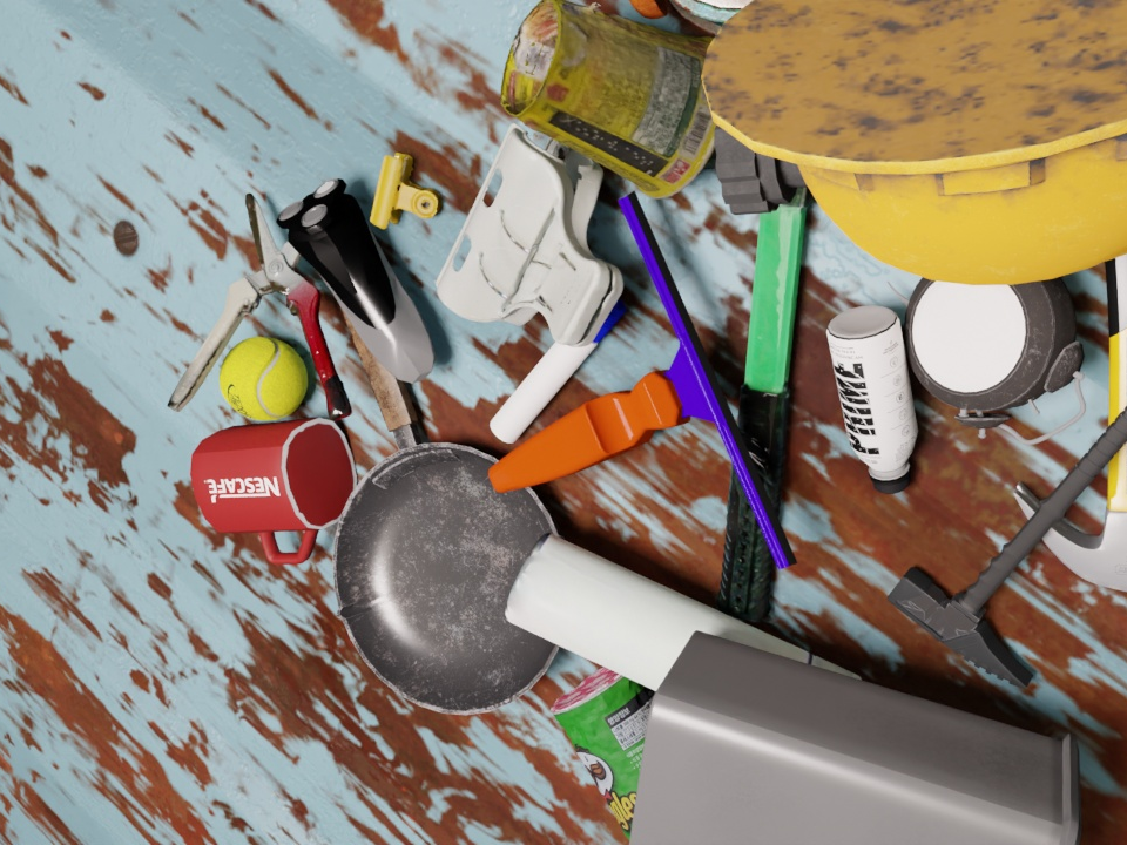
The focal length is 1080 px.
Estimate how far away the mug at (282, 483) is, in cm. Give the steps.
Edge pixels: (190, 483), (355, 483)
Actual size across the line of sight ~ 13.1 cm
Size in the image = 355 - 190 = 165 px
Depth = focal length * actual size / size in the image = 1080 * 13.1 / 165 = 85.7 cm
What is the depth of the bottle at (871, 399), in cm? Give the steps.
Edge pixels: (859, 306), (891, 493)
Actual size across the line of sight ~ 11.3 cm
Size in the image = sqrt((891 - 859)**2 + (493 - 306)**2) = 190 px
Depth = focal length * actual size / size in the image = 1080 * 11.3 / 190 = 64.2 cm
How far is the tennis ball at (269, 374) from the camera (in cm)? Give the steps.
Edge pixels: (218, 379), (309, 379)
Actual size across the line of sight ~ 7.1 cm
Size in the image = 309 - 218 = 91 px
Depth = focal length * actual size / size in the image = 1080 * 7.1 / 91 = 84.3 cm
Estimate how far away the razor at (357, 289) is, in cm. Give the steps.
Edge pixels: (305, 196), (421, 379)
Actual size across the line of sight ~ 15.6 cm
Size in the image = sqrt((421 - 305)**2 + (379 - 196)**2) = 217 px
Depth = focal length * actual size / size in the image = 1080 * 15.6 / 217 = 77.6 cm
